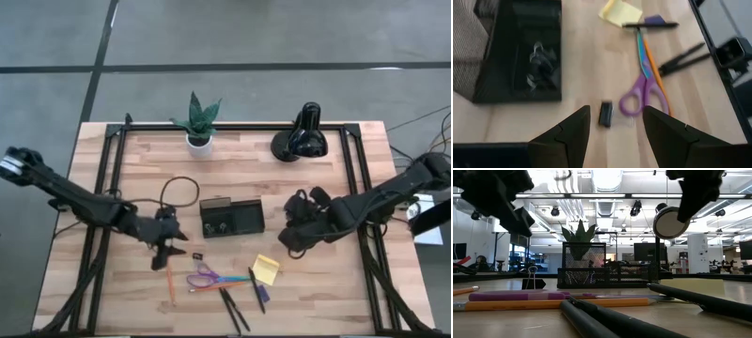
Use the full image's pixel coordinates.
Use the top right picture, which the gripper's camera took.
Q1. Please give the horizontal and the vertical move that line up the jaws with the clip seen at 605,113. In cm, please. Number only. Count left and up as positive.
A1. (0.7, -5.4)

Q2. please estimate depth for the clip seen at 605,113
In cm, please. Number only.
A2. 21.2

